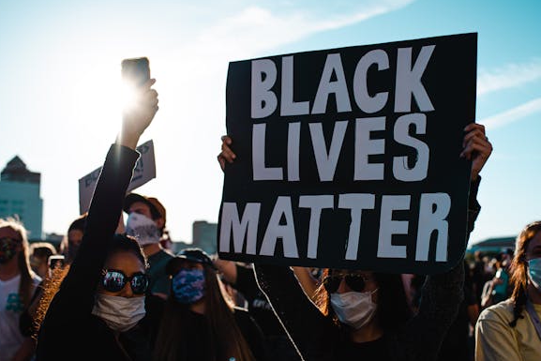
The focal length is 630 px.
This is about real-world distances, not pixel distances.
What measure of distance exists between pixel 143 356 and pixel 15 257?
274 cm

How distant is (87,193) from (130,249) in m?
3.26

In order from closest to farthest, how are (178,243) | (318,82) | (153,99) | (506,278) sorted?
(153,99) < (318,82) < (506,278) < (178,243)

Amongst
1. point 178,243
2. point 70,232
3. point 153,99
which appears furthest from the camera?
point 178,243

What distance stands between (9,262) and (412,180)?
3.95 m

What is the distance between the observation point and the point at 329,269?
313cm

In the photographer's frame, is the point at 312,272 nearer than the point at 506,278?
Yes

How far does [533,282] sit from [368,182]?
120 centimetres

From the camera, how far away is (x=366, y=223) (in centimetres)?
285

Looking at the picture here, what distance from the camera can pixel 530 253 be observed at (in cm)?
347

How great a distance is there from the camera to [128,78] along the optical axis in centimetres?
255

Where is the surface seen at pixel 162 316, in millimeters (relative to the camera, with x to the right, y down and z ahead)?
(-664, 838, 3955)

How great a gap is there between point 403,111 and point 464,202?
50 centimetres

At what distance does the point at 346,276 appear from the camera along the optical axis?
303 centimetres

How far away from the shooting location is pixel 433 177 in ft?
8.93

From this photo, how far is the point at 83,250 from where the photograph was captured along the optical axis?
7.85ft

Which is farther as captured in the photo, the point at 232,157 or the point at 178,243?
the point at 178,243

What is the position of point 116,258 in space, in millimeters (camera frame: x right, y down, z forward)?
(-673, 341, 2812)

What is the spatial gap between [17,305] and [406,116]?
3.87 m

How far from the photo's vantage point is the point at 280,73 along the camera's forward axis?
3178mm

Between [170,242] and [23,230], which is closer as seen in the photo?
[23,230]

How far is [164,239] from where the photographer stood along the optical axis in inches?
316

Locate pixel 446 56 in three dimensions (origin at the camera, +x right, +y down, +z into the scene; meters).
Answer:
(0.79, -0.55, 2.80)
